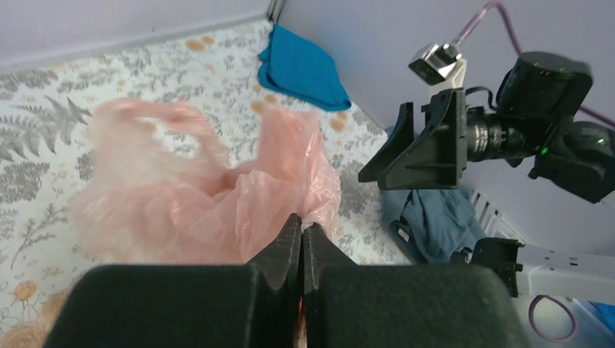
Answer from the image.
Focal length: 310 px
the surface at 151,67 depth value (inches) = 23.1
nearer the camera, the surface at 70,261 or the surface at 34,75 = surface at 70,261
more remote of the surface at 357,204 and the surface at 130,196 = surface at 357,204
